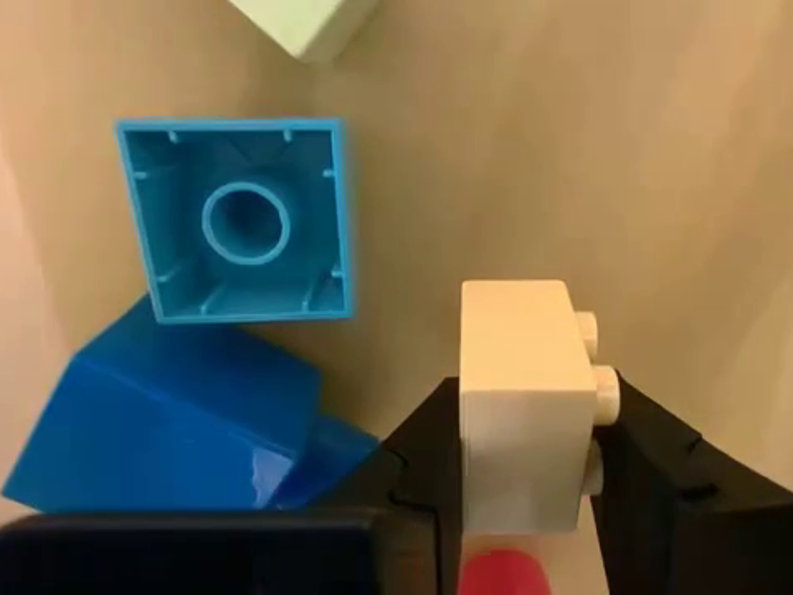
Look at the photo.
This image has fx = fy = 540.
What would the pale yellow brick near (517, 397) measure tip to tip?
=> It comes to about 1.7 in.
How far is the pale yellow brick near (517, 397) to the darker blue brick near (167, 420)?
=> That's roughly 2.1 in.
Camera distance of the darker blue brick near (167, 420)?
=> Looks like 3.2 in.
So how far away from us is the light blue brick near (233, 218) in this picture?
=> It's 3.4 in away.
